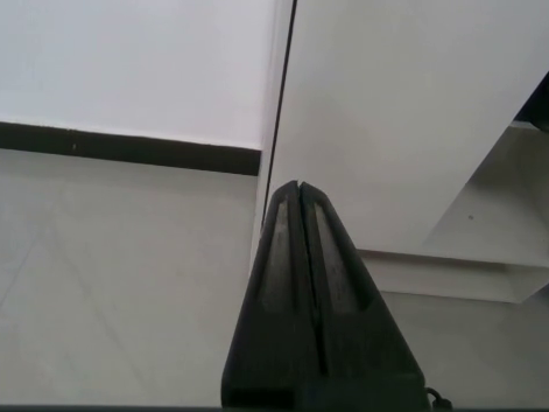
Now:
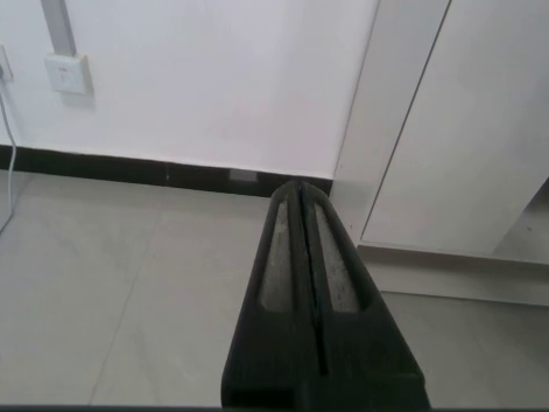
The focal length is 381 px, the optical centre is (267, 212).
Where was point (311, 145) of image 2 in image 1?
[228, 111]
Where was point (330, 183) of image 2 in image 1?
[258, 154]
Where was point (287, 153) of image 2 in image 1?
[201, 120]
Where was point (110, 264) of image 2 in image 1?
out of view
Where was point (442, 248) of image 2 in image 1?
[356, 241]
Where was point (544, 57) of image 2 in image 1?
out of view
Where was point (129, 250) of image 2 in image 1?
[15, 232]
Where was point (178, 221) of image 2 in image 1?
[78, 198]
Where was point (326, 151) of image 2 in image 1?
[247, 117]
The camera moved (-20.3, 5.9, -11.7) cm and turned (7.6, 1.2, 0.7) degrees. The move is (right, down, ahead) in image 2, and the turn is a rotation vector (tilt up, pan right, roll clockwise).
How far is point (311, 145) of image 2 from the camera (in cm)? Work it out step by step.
Match in image 1: (228, 111)
Lens distortion: small
With the camera's turn undone = (228, 111) rotated by (-7.6, -1.2, -0.7) degrees = (220, 164)
Disparity in x = 220 - 311 = -91 px
Pixels from centre = 220 - 267 = -47 px
Depth = (focal length * move right - pixels from centre * move ahead) / disparity = (381 * (-20.3) - (-47) * (-11.7)) / (-91) = (-7734.3 - 549.9) / (-91) = -8284.2 / (-91) = 91.0 cm
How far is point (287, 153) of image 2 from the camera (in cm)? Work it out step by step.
Match in image 1: (201, 120)
Lens distortion: small
With the camera's turn undone = (201, 120) rotated by (-7.6, -1.2, -0.7) degrees = (194, 173)
Disparity in x = 194 - 287 = -93 px
Pixels from centre = 194 - 267 = -73 px
Depth = (focal length * move right - pixels from centre * move ahead) / disparity = (381 * (-20.3) - (-73) * (-11.7)) / (-93) = (-7734.3 - 854.1) / (-93) = -8588.4 / (-93) = 92.3 cm
